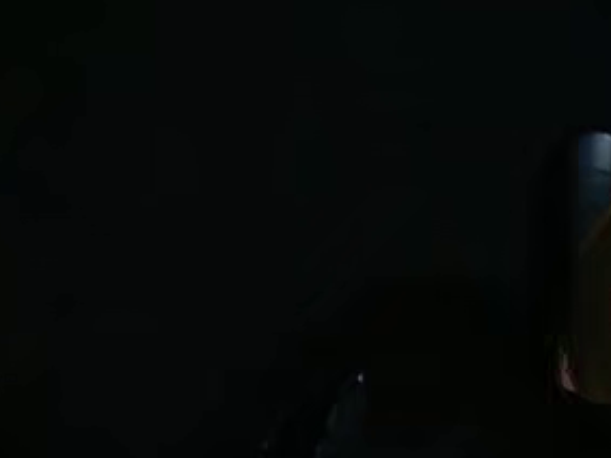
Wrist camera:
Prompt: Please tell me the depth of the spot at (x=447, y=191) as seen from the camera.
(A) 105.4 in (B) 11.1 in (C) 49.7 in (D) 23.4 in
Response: D

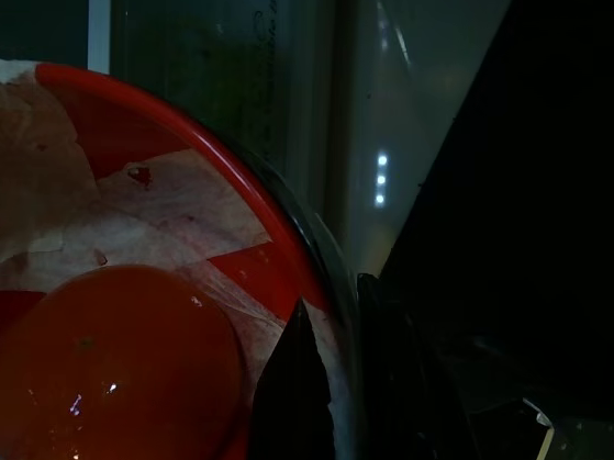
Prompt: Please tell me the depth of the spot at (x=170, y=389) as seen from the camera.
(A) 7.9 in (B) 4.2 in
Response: B

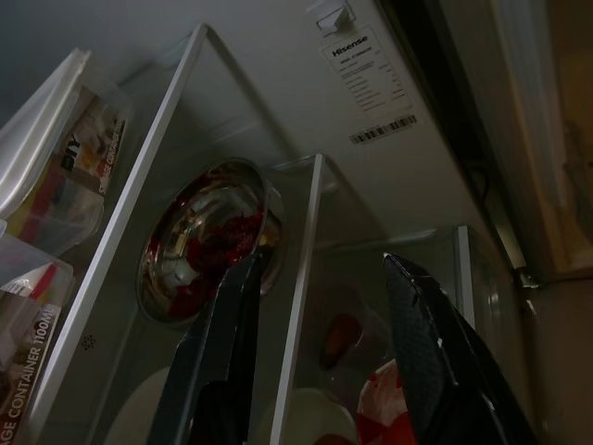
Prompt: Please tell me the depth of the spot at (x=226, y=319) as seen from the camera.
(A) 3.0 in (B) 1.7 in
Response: A

